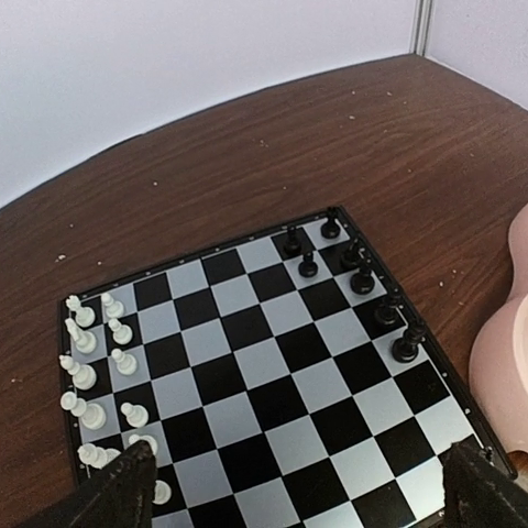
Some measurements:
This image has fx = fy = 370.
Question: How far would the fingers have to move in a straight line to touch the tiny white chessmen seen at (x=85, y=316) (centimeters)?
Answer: approximately 24.9 centimeters

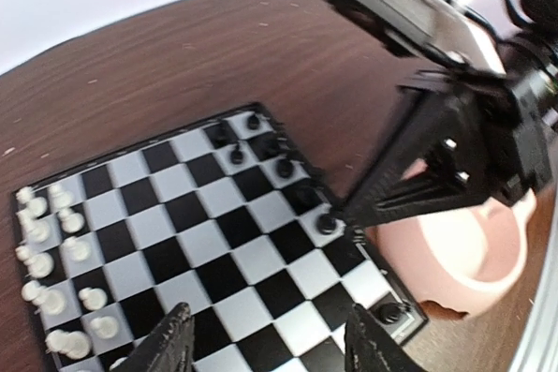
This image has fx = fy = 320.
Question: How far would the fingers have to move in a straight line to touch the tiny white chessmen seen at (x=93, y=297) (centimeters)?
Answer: approximately 16.7 centimeters

